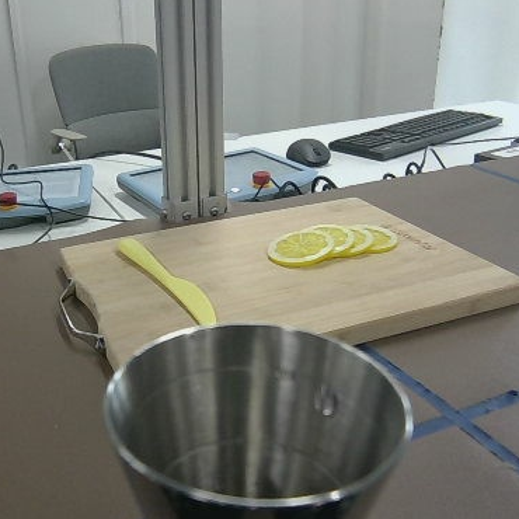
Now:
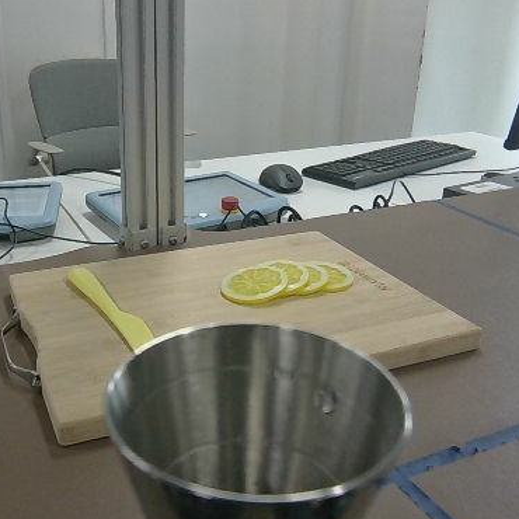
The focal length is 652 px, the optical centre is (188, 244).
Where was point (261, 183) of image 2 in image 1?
[289, 157]
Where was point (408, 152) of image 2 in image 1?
[434, 122]
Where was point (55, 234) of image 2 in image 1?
[90, 214]
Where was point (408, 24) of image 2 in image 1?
out of view
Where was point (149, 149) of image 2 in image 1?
[189, 121]
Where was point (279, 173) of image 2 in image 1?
[307, 147]
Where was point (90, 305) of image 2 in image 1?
[142, 272]
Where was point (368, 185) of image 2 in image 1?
[396, 156]
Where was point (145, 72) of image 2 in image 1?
[183, 45]
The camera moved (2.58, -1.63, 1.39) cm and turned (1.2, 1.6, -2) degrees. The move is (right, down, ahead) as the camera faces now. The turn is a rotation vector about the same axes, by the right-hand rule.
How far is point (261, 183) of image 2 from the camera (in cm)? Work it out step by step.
Match in image 1: (289, 157)
Lens distortion: small
Corrected for the turn = (289, 157) rotated by (-1.2, -1.6, 2) degrees = (273, 174)
Disparity in x = 273 - 261 = 12 px
Pixels from centre = 273 - 188 = 85 px
Depth = (focal length × move right - pixels from centre × move ahead) / disparity = (652 × 2.58 - 85 × 1.39) / 12 = (1682.16 - 118.15) / 12 = 1564.01 / 12 = 130.3 cm
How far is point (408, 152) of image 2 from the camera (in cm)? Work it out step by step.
Match in image 1: (434, 122)
Lens distortion: small
Corrected for the turn = (434, 122) rotated by (-1.2, -1.6, 2) degrees = (416, 145)
Disparity in x = 416 - 408 = 8 px, too small to triangulate
Depth by eye ≈ 148.3 cm
